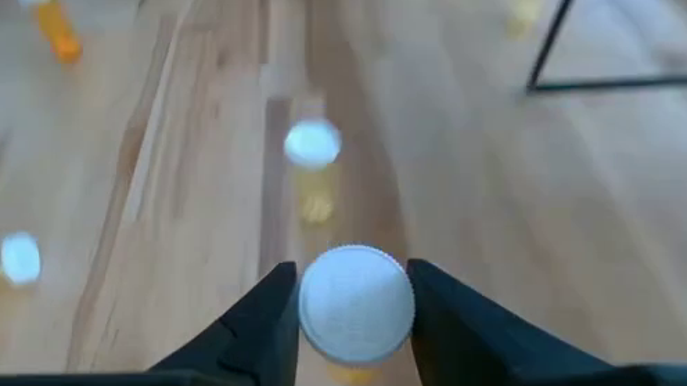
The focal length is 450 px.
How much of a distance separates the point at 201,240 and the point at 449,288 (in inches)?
7.95

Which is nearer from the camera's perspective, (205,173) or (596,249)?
(596,249)

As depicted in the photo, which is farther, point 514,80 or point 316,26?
point 316,26

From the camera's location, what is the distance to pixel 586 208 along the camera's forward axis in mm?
281

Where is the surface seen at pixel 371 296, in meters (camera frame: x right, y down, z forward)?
(0.006, 0.022, 0.095)

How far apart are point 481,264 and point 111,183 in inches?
9.35

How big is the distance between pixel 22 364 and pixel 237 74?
24.8 centimetres

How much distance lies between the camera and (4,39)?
15.39 inches

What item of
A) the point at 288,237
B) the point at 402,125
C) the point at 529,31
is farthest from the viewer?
the point at 529,31

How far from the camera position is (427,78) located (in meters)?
0.359

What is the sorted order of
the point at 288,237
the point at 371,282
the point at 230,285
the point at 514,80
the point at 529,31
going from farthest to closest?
1. the point at 529,31
2. the point at 514,80
3. the point at 288,237
4. the point at 230,285
5. the point at 371,282

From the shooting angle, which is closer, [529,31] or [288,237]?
[288,237]

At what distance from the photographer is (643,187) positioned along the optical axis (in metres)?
0.292

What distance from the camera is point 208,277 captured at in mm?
247

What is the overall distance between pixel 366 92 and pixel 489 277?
0.556 ft

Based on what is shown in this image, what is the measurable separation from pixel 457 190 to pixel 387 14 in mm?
208

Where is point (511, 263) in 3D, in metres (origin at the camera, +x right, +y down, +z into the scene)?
(0.093, 0.040, 0.256)

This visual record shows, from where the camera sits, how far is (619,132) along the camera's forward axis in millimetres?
322

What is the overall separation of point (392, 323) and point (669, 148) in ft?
1.008

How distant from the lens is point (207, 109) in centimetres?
33.4

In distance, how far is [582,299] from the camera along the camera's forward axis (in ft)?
0.799

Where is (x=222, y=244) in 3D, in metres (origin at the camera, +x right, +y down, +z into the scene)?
(-0.072, 0.030, 0.260)

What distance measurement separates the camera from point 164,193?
0.930ft
